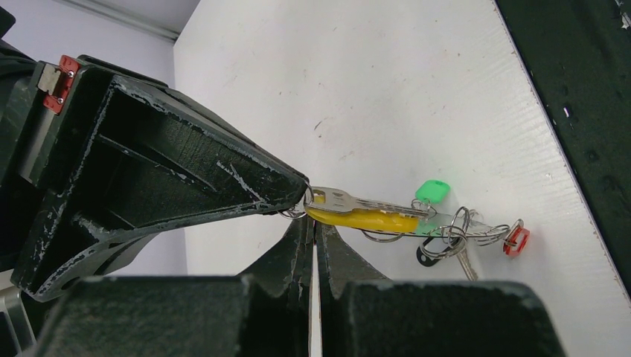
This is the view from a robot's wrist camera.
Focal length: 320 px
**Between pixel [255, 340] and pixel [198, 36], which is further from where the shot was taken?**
pixel [198, 36]

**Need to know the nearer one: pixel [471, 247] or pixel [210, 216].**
pixel [210, 216]

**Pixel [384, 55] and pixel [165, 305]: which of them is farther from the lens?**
pixel [384, 55]

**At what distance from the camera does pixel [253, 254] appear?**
54.9 cm

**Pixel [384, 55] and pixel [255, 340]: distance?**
38.7 cm

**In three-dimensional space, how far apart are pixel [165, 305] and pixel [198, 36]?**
87.4 cm

